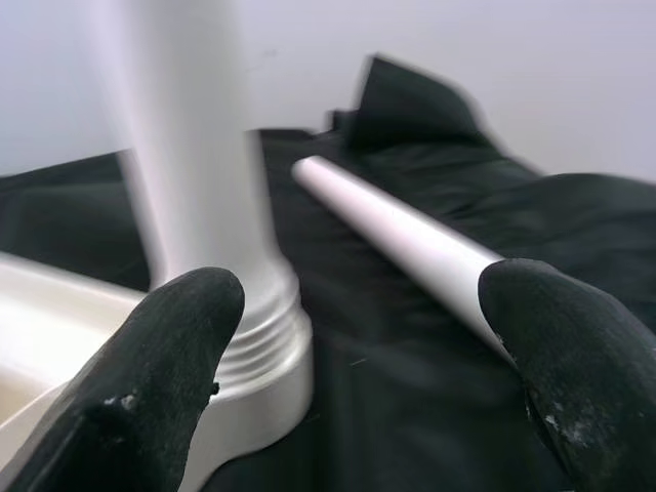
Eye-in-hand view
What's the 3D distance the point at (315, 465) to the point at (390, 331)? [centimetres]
Approximately 8.3 centimetres.
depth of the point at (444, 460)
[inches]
Its depth is about 5.9 inches.
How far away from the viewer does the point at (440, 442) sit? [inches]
Maybe 6.2 inches.
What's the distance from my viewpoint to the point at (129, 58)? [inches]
Somewhere near 4.0 inches.
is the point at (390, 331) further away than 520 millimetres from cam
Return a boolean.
False
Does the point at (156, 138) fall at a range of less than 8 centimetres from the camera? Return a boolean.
False
